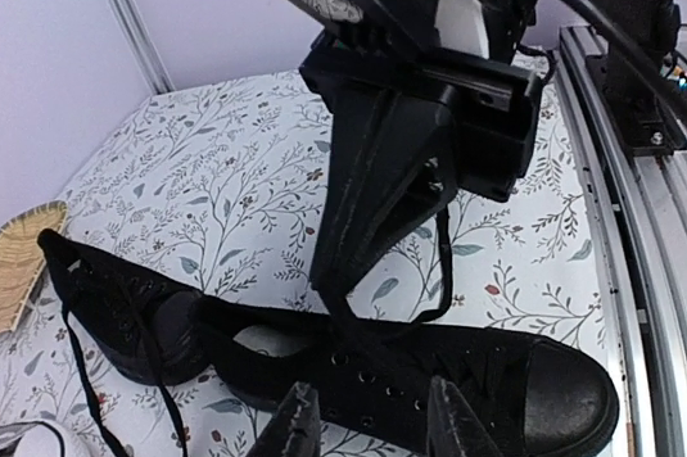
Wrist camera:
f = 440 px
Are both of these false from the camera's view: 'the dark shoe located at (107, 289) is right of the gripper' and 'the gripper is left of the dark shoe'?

Yes

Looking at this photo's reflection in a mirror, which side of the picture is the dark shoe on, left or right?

Right

